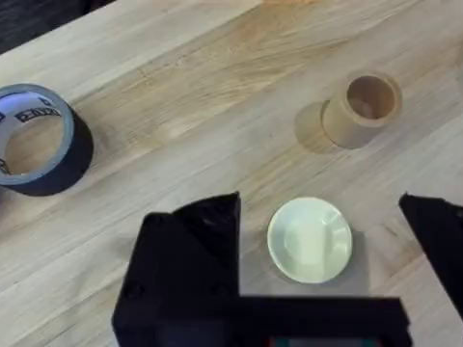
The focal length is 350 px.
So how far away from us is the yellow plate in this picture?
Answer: 0.335 m
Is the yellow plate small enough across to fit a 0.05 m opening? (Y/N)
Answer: N
